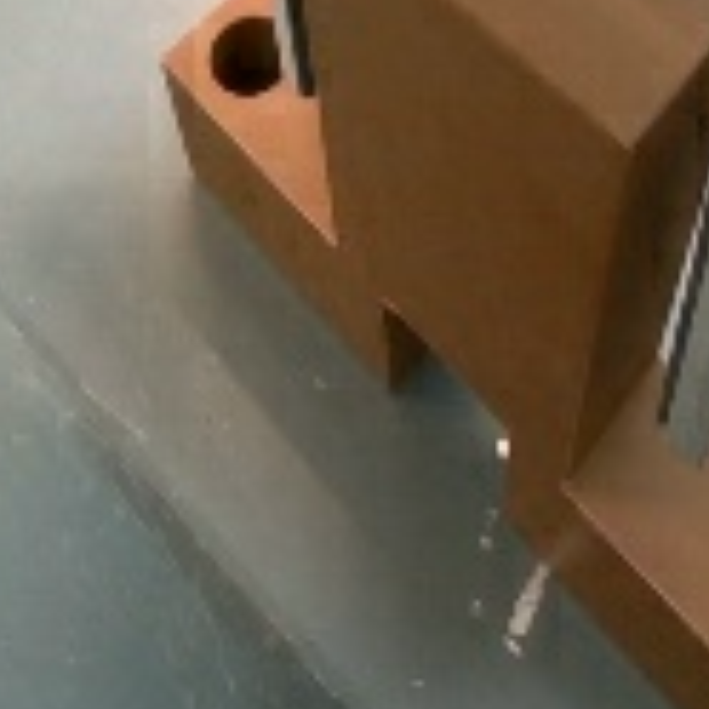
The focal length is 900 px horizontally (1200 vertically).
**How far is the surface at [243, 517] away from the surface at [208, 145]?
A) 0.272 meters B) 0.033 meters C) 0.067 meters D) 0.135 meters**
C) 0.067 meters

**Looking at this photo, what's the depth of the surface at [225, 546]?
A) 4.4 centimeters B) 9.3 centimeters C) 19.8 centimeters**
C) 19.8 centimeters

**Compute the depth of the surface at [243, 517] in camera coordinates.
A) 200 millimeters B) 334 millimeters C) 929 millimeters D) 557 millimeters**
A) 200 millimeters

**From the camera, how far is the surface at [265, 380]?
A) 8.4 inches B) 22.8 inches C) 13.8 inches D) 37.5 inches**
A) 8.4 inches

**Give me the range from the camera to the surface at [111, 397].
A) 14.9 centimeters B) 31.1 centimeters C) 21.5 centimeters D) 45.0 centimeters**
C) 21.5 centimeters

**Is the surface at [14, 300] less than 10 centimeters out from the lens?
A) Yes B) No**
B) No

